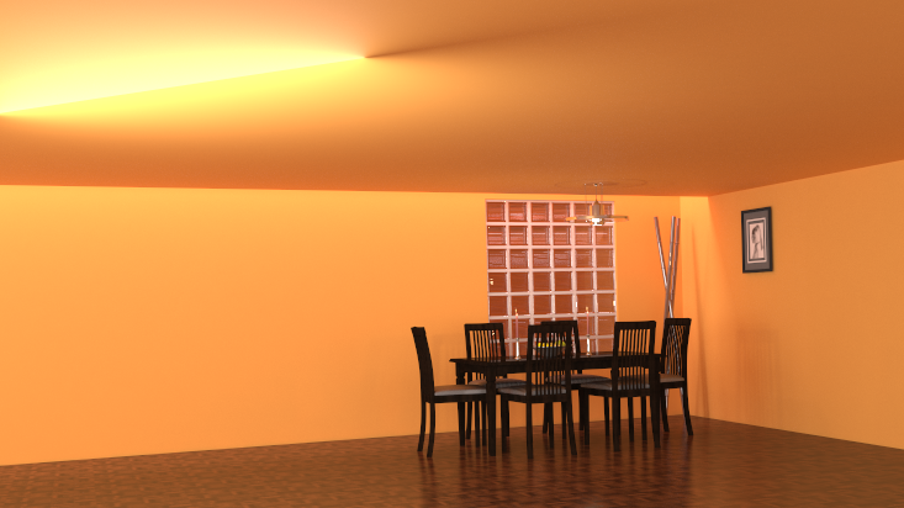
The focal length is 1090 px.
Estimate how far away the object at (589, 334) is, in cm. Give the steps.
Endpoints: (590, 309), (589, 353)
Actual size ≈ 29.3 cm
Size in pixels = √((590 − 589)² + (353 − 309)²) = 44 px
Distance = focal length × actual size / size in pixels = 1090 × 29.3 / 44 = 725.8 cm
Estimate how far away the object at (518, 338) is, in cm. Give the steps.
Endpoints: (516, 312), (518, 357)
Actual size ≈ 29.0 cm
Size in pixels = √((518 − 516)² + (357 − 312)²) = 45 px
Distance = focal length × actual size / size in pixels = 1090 × 29.0 / 45 = 702.4 cm
